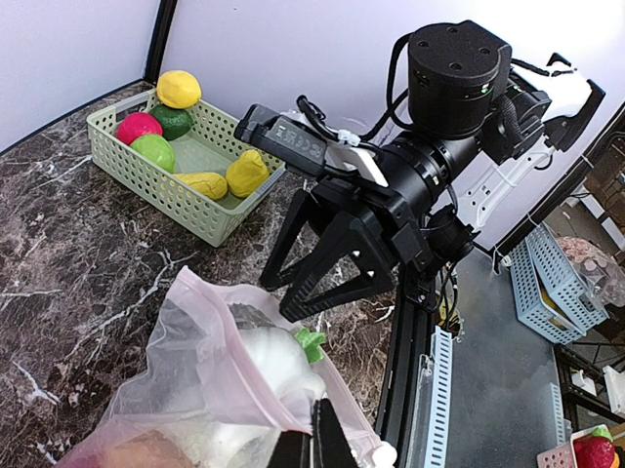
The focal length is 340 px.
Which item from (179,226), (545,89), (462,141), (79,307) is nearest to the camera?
(462,141)

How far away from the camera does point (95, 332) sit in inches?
12.38

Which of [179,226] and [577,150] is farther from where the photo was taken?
[577,150]

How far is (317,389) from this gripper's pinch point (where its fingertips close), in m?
0.105

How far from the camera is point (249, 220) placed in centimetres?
53.0

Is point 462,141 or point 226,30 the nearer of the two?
point 462,141

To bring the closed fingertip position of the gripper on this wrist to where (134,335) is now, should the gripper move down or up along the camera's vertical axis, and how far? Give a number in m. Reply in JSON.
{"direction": "down", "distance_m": 0.060}

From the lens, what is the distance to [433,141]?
0.719 ft

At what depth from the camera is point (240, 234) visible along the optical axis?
50.2cm

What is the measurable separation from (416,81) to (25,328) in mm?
437

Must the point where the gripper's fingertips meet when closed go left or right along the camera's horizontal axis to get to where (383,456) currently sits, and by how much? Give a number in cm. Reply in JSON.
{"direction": "right", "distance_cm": 4.2}

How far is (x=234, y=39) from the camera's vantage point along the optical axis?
2.163 ft

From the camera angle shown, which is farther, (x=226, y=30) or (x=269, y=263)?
(x=226, y=30)

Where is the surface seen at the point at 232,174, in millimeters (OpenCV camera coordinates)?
(-113, -97, 515)

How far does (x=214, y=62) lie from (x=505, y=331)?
90.1 cm

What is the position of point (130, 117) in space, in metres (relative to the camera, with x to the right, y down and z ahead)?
(-0.281, -0.191, 0.468)

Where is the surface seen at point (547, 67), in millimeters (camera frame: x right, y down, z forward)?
(322, -223, 324)

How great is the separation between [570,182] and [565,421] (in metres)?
0.540

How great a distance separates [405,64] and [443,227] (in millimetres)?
335

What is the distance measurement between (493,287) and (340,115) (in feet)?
1.757

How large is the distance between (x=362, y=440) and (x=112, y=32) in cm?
78.1

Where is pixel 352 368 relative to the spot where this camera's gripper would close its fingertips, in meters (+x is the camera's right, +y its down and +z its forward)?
(0.062, 0.124, 0.331)

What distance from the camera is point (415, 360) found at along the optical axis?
0.471 metres

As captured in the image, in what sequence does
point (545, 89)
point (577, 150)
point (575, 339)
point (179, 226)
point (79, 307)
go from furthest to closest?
1. point (575, 339)
2. point (577, 150)
3. point (179, 226)
4. point (79, 307)
5. point (545, 89)

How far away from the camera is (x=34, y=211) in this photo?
0.367 m

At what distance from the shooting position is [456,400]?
44.7cm

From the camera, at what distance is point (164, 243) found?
435 millimetres
